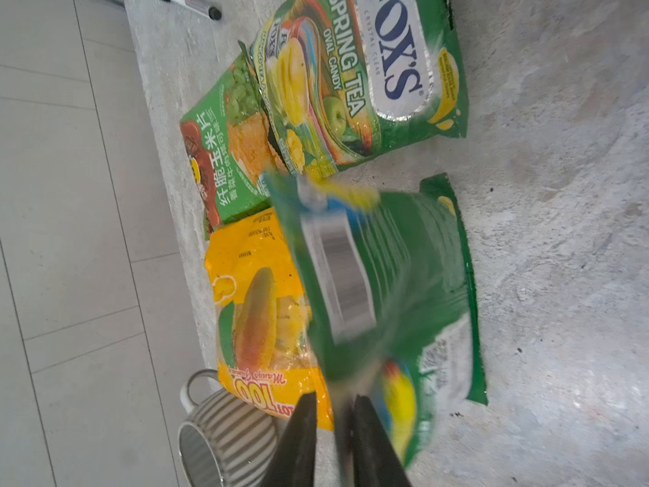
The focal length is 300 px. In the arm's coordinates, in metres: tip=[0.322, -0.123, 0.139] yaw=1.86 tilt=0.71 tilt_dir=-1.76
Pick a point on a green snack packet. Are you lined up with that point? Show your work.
Green snack packet: at (231, 150)
Going straight down, the gripper lands at: (450, 288)
Error right in the picture ≈ -0.196 m
Error up in the picture ≈ 0.093 m
Picture right, in the arm's axes = (cos(yaw), sin(yaw)) = (cos(1.86), sin(1.86)) = (-0.285, 0.958)
Picture up, in the arm's axes = (-sin(yaw), cos(yaw)) = (-0.958, -0.285)
Move = error right × picture right + error up × picture up = -0.196 × (-0.285, 0.958) + 0.093 × (-0.958, -0.285) = (-0.033, -0.214) m
New position = tip + move = (0.322, -0.123) + (-0.033, -0.214) = (0.289, -0.337) m
Length of the move = √((-0.033)² + (-0.214)²) = 0.217 m
Lined up (within 0.02 m)? 0.217 ≥ 0.02, so no
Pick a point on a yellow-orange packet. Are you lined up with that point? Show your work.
Yellow-orange packet: at (267, 362)
Going straight down, the gripper lands at: (450, 288)
Error right in the picture ≈ -0.117 m
Error up in the picture ≈ -0.062 m
Picture right, in the arm's axes = (cos(yaw), sin(yaw)) = (cos(1.86), sin(1.86)) = (-0.285, 0.958)
Picture up, in the arm's axes = (-sin(yaw), cos(yaw)) = (-0.958, -0.285)
Move = error right × picture right + error up × picture up = -0.117 × (-0.285, 0.958) + (-0.062) × (-0.958, -0.285) = (0.093, -0.094) m
New position = tip + move = (0.322, -0.123) + (0.093, -0.094) = (0.415, -0.217) m
Length of the move = √(0.093² + (-0.094)²) = 0.132 m
Lined up (within 0.02 m)? 0.132 ≥ 0.02, so no
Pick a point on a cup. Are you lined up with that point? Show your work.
Cup: at (228, 433)
Going straight down, the gripper lands at: (450, 288)
Error right in the picture ≈ -0.185 m
Error up in the picture ≈ -0.159 m
Picture right, in the arm's axes = (cos(yaw), sin(yaw)) = (cos(1.86), sin(1.86)) = (-0.285, 0.958)
Picture up, in the arm's axes = (-sin(yaw), cos(yaw)) = (-0.958, -0.285)
Move = error right × picture right + error up × picture up = -0.185 × (-0.285, 0.958) + (-0.159) × (-0.958, -0.285) = (0.205, -0.132) m
New position = tip + move = (0.322, -0.123) + (0.205, -0.132) = (0.527, -0.255) m
Length of the move = √(0.205² + (-0.132)²) = 0.244 m
Lined up (within 0.02 m)? 0.244 ≥ 0.02, so no
